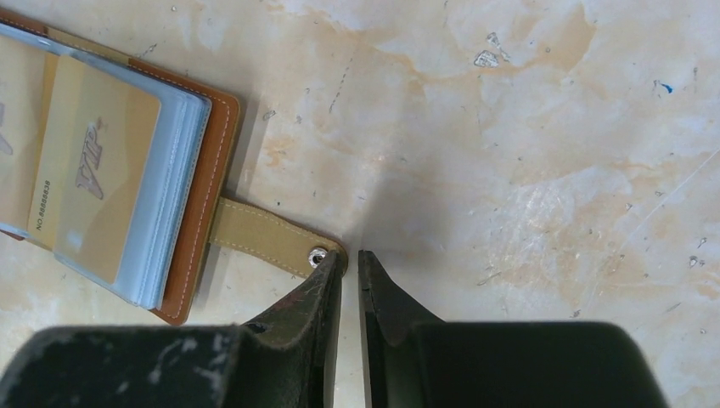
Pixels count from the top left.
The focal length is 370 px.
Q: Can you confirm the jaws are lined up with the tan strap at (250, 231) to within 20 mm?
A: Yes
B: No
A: B
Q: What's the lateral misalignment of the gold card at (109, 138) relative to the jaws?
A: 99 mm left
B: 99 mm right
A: A
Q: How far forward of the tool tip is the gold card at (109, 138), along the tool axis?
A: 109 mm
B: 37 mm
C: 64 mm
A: B
